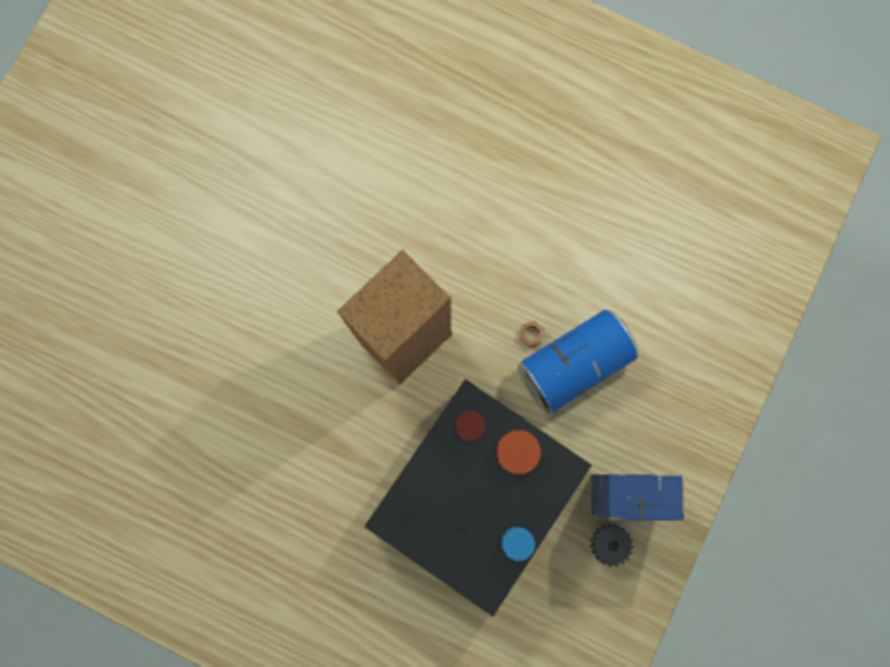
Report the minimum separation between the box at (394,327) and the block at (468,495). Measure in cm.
5.1 cm
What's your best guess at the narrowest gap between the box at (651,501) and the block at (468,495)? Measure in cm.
1.3 cm
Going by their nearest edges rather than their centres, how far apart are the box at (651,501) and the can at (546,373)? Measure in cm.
8.1 cm
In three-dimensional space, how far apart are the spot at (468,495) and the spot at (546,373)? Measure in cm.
15.3 cm
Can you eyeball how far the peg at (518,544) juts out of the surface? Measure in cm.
2.5 cm
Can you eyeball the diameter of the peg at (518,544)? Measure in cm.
3.2 cm
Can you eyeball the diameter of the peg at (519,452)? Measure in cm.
4.4 cm
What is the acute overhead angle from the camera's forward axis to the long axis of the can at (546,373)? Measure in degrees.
62°
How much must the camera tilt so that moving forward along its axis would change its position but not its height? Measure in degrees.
81°
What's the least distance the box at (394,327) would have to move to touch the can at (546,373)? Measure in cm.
8.2 cm
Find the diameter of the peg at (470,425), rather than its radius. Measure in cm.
3.0 cm
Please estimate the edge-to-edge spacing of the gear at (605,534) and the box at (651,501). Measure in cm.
0.9 cm
